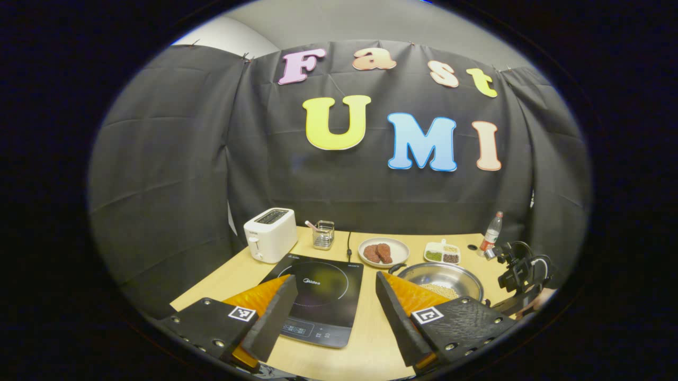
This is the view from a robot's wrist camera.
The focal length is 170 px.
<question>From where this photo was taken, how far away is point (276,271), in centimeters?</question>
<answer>46.4 cm</answer>
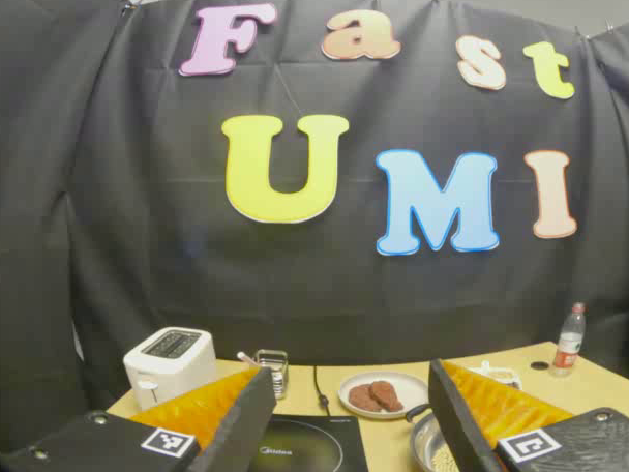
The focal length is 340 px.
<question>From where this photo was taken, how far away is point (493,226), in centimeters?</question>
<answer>89.5 cm</answer>
